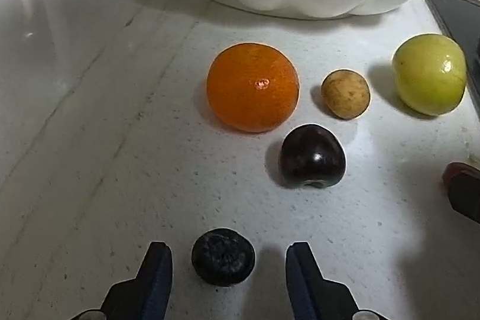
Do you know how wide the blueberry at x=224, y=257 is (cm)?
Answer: 2.2 cm
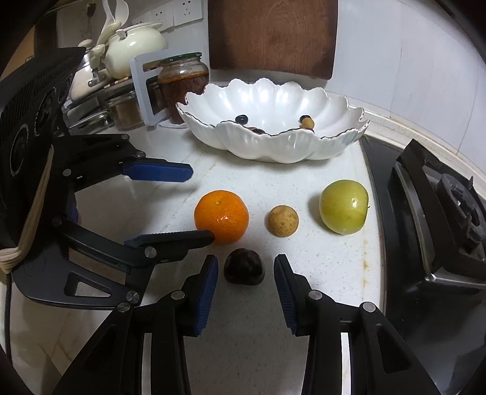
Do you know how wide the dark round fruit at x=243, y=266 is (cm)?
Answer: 2.8 cm
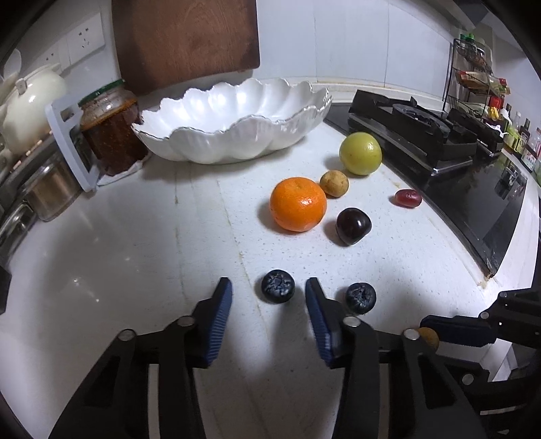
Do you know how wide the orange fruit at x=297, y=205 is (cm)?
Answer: 4.4 cm
